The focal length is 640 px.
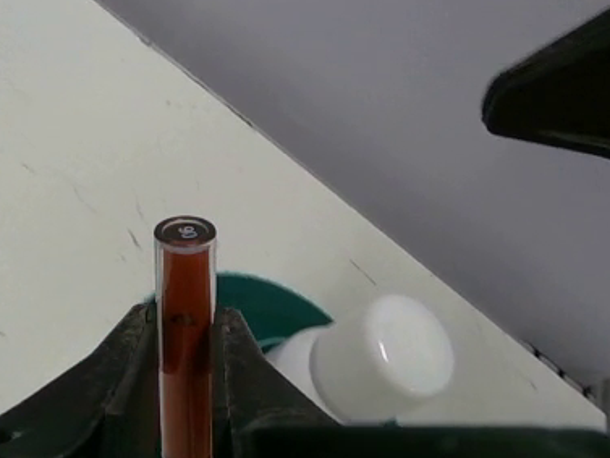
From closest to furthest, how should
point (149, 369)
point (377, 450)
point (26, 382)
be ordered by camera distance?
point (377, 450) → point (149, 369) → point (26, 382)

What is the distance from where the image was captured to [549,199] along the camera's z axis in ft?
1.764

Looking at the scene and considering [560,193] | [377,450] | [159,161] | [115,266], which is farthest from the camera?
[560,193]

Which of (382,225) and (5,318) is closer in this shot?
(5,318)

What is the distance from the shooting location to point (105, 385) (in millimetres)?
91

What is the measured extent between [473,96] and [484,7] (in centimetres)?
6.6

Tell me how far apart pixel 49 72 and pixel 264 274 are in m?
0.204

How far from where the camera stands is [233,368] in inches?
3.98

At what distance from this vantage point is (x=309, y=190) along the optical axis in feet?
1.689

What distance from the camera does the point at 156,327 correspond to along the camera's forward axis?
126 mm

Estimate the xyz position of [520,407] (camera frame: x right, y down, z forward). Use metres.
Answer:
(0.166, 0.140, 0.520)

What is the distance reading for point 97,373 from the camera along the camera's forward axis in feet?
0.316

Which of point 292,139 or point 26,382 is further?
point 292,139

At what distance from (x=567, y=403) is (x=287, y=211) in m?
0.289

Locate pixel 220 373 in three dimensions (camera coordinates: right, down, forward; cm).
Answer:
(-1.3, 2.3, 9.9)

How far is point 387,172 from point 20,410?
1.612 ft

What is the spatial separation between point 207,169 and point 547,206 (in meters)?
0.275

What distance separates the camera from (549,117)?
171 millimetres

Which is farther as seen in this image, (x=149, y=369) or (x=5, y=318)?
(x=5, y=318)

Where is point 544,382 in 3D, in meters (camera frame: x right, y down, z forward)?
(0.197, 0.128, 0.556)

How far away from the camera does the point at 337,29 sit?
50.1cm

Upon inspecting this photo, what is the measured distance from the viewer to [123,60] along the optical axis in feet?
1.545

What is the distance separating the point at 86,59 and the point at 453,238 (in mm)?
339
